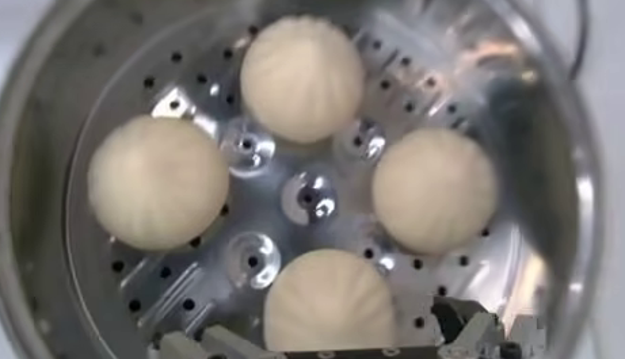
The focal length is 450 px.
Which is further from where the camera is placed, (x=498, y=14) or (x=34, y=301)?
(x=498, y=14)

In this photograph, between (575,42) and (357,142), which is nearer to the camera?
(357,142)

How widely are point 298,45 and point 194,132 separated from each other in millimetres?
72

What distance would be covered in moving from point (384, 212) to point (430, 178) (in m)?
0.033

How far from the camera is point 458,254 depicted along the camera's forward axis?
277mm

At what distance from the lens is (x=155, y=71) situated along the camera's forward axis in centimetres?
28.3

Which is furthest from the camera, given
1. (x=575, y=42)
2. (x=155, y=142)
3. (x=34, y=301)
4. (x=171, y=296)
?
(x=575, y=42)

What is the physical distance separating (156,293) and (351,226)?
12.0cm

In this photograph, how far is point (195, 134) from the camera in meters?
0.245

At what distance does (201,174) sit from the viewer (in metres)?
0.242

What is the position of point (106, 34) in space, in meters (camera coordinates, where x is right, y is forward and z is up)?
(-0.111, 0.248, 0.078)

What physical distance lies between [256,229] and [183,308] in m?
0.062

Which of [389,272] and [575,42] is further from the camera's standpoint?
[575,42]

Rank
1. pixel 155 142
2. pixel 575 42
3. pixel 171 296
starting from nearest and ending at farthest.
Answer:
1. pixel 155 142
2. pixel 171 296
3. pixel 575 42

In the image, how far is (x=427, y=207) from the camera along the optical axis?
0.810 feet

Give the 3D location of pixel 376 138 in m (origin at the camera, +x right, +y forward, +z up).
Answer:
(0.040, 0.282, 0.025)

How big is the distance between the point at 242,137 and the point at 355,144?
0.071 meters

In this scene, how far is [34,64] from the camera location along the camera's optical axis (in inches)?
8.23

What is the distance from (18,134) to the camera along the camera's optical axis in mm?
204

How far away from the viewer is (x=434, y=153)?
0.824ft

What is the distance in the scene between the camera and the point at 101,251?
9.99 inches

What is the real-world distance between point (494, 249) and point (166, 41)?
24.2 centimetres

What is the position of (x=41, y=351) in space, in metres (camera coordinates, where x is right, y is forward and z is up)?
(-0.109, 0.178, -0.069)
